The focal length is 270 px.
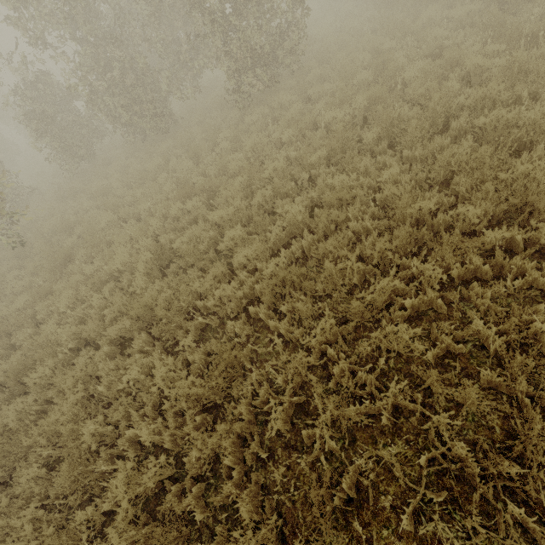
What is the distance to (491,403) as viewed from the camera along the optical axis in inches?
106

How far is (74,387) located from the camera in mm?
5074

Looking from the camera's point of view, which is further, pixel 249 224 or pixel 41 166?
pixel 41 166

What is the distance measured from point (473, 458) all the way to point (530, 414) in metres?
0.68

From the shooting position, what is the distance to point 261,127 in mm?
8875

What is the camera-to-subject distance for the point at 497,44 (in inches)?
243

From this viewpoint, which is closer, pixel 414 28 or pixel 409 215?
pixel 409 215

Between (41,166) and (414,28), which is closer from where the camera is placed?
(414,28)

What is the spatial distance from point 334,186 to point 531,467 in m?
4.92

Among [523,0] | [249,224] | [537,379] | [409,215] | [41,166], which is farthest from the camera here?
[41,166]

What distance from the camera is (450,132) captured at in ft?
17.5

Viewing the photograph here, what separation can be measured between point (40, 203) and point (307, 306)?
51.3ft

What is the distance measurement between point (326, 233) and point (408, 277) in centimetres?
184

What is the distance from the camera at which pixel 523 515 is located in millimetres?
2227

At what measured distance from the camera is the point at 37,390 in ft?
17.6

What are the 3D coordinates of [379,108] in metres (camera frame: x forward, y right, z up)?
(6.38, 2.50, 3.84)

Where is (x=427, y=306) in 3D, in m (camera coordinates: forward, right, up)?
(3.71, 2.10, -0.46)

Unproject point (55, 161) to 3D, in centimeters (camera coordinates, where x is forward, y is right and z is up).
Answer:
(1339, -1065, 546)

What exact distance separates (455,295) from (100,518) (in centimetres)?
562

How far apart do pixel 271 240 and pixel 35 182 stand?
2000 cm

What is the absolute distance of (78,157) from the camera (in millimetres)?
13461

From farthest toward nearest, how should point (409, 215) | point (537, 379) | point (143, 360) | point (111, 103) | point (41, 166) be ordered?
1. point (41, 166)
2. point (111, 103)
3. point (143, 360)
4. point (409, 215)
5. point (537, 379)

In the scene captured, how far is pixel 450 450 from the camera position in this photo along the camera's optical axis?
2.84m
